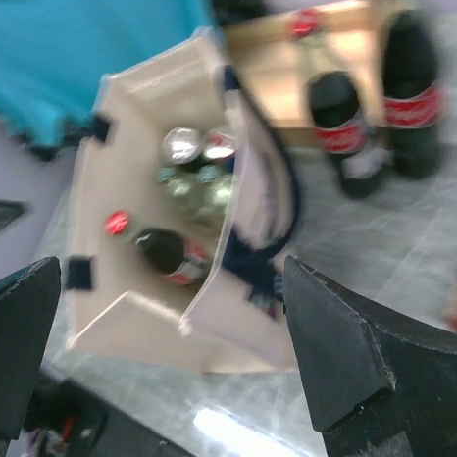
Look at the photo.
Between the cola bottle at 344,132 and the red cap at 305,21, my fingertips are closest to the red cap.
